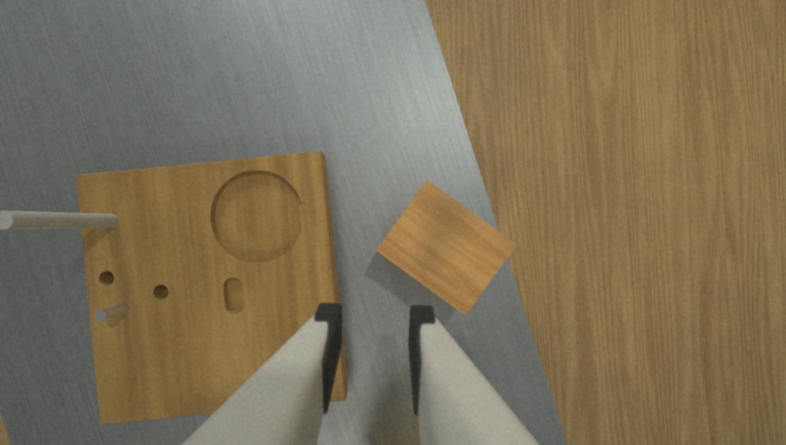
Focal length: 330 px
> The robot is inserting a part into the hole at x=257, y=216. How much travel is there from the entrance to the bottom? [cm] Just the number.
0.5
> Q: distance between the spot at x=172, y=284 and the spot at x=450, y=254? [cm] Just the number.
13.9
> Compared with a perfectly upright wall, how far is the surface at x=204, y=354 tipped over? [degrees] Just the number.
90
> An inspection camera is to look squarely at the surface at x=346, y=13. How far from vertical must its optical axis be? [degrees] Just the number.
0
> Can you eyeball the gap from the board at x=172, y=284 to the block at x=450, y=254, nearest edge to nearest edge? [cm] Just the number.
2.4
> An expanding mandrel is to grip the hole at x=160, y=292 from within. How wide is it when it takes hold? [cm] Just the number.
0.8
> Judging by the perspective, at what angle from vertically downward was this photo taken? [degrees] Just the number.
0
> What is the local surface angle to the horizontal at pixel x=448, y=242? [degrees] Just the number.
0
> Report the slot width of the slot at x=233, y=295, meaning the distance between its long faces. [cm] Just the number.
1.0
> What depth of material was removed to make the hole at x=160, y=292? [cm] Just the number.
0.8
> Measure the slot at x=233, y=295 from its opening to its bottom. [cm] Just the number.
0.4
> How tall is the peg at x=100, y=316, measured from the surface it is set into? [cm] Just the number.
1.4
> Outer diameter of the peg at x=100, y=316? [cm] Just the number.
0.5
